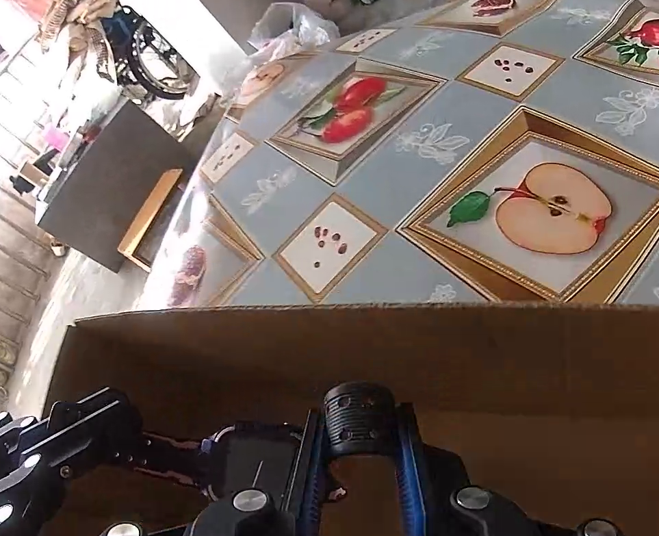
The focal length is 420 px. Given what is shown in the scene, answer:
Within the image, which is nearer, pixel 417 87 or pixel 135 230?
pixel 417 87

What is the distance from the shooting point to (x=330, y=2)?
160.9 cm

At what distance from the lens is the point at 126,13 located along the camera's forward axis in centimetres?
159.8

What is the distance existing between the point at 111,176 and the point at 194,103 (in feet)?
2.233

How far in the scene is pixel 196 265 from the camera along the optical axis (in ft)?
1.199

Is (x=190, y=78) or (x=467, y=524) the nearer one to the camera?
(x=467, y=524)

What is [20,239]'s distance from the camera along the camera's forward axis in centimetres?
197.4

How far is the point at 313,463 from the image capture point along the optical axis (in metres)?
0.087

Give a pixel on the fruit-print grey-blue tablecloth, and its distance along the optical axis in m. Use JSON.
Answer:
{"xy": [568, 112], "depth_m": 0.244}

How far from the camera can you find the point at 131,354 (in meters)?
0.236

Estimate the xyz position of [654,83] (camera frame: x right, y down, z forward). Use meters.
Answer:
(0.225, -0.142, 0.212)

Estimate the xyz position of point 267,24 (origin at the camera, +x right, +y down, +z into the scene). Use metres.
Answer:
(-0.266, -1.015, 1.529)

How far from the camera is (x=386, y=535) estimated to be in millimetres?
174

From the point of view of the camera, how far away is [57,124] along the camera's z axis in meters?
1.574

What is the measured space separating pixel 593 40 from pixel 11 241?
2649 mm

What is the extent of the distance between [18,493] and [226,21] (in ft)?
5.865
